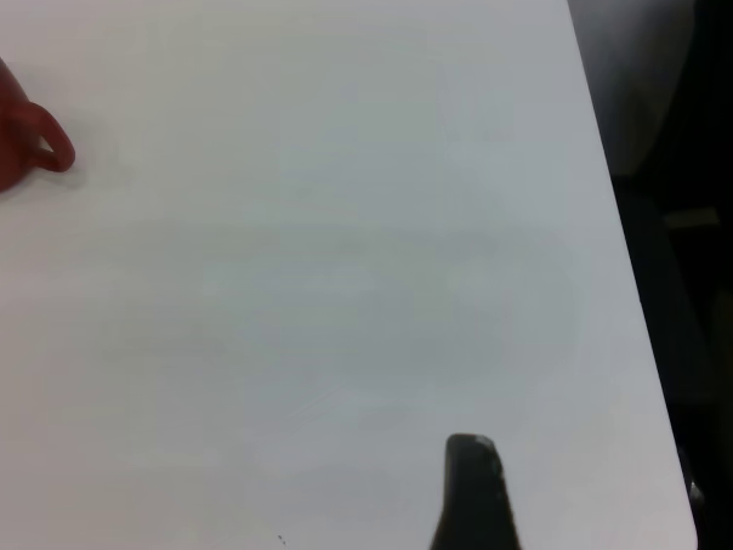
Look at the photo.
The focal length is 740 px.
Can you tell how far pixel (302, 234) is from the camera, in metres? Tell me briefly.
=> Pixel (302, 234) has a depth from the camera of 0.531 m.
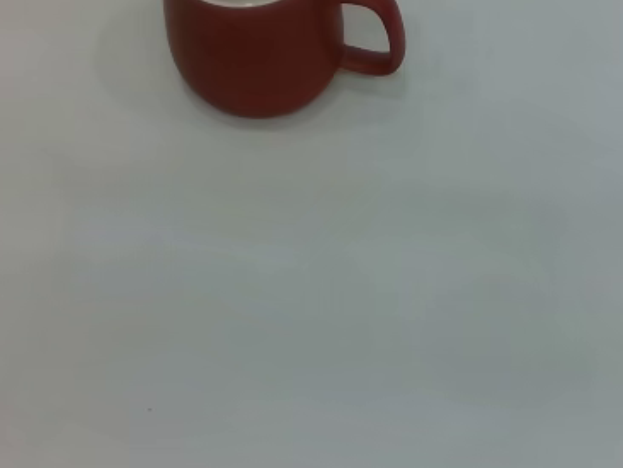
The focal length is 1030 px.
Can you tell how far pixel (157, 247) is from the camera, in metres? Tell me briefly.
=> Pixel (157, 247) has a depth from the camera of 0.522 m.
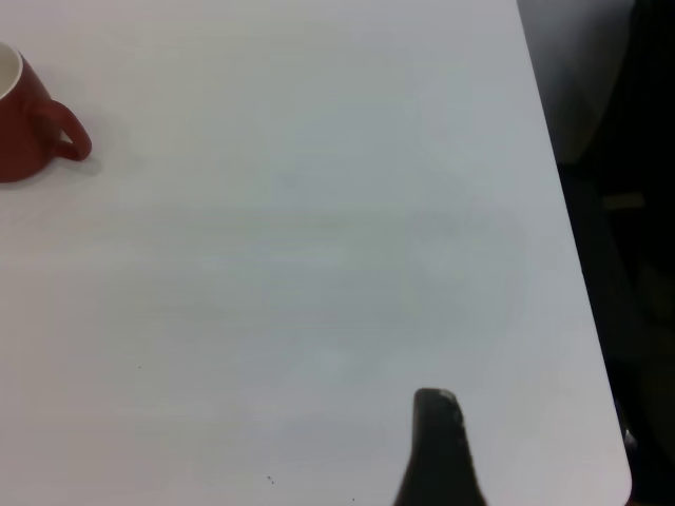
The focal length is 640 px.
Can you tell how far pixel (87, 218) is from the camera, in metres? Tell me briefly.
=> Pixel (87, 218) has a depth from the camera of 0.523 m.
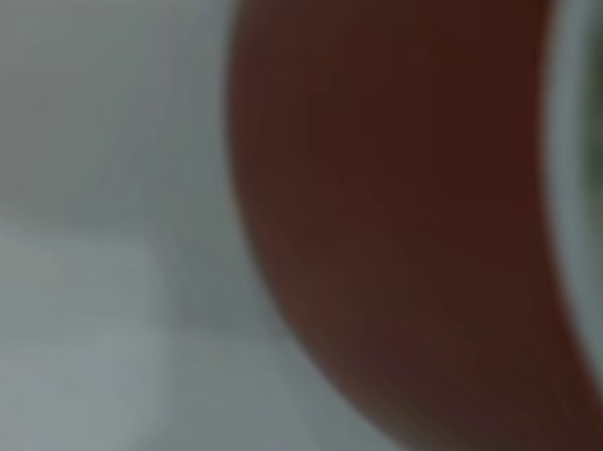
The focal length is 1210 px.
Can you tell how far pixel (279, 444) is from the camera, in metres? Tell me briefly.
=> Pixel (279, 444) has a depth from the camera of 0.165 m.
